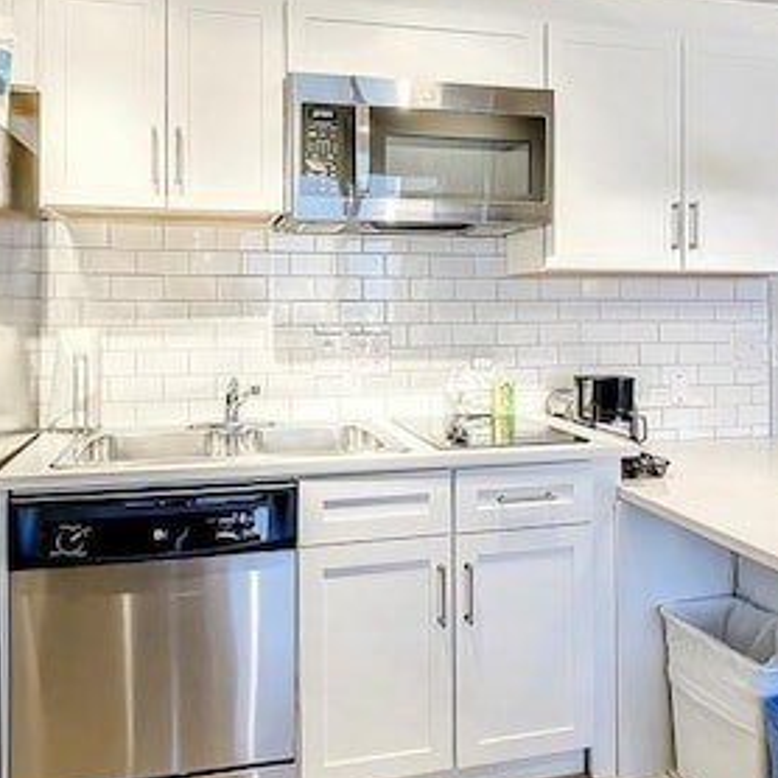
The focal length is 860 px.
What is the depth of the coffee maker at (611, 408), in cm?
287.7
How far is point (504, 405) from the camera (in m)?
2.793
